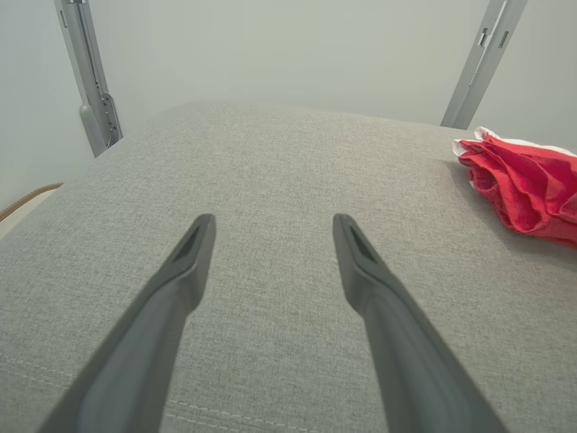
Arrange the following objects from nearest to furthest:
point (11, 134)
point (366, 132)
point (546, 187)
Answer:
point (546, 187) < point (366, 132) < point (11, 134)

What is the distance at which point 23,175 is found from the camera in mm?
547

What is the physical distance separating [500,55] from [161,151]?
2.568ft

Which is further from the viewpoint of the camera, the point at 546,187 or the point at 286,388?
the point at 546,187

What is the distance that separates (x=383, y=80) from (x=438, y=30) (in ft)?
0.495

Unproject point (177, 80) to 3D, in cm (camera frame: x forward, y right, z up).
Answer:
(78.5, -31.2, 38.3)

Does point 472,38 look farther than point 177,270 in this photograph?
Yes

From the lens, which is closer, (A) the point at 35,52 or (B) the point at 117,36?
(A) the point at 35,52

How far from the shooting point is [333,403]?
0.181m

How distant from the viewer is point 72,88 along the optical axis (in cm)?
66.6

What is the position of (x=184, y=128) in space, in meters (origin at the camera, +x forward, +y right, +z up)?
(0.408, -0.150, 0.128)

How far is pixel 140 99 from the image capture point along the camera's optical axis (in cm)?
83.0

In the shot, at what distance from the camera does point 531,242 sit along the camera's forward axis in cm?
27.4

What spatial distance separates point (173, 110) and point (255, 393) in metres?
0.450

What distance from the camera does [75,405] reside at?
0.157 feet

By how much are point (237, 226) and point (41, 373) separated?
171mm

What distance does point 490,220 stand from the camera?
0.290 meters

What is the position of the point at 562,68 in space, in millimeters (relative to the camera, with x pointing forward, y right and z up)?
(679, 637, 343)

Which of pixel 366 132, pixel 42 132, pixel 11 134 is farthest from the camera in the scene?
pixel 42 132

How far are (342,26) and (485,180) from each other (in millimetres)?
560

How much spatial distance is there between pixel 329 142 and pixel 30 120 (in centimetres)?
62.6

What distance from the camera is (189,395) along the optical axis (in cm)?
17.7

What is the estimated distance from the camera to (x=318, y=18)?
666mm
